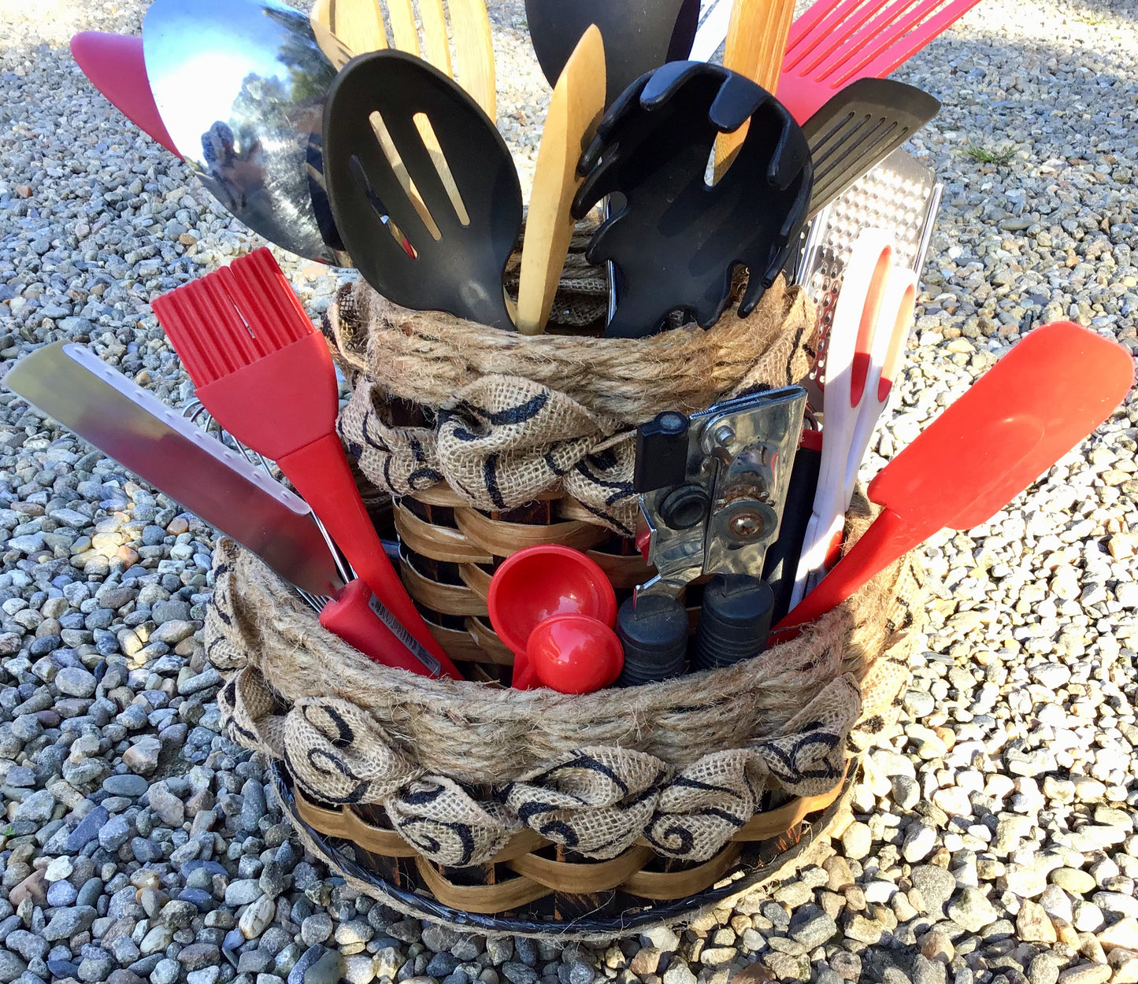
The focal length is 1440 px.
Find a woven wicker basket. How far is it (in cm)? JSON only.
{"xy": [547, 754], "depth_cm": 51.2}
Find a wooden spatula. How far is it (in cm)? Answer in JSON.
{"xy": [560, 179], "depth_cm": 46.6}
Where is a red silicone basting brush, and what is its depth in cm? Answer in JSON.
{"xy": [286, 409], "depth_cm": 52.8}
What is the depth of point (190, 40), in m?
0.495
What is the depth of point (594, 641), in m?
0.515
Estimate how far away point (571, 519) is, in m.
0.537
